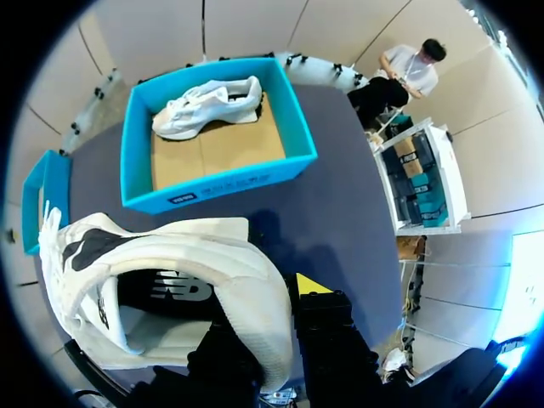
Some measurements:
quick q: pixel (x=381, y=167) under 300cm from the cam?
yes
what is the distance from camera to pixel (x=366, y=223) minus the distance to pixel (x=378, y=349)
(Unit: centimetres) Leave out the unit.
-80.2
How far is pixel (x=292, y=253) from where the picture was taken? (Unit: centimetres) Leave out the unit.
42.9
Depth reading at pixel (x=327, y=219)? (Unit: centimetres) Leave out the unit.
46.4
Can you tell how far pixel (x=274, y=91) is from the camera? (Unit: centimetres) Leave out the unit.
39.6
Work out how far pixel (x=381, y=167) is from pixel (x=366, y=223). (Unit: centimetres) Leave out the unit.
117.1
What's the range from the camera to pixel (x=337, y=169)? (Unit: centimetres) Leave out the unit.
49.2
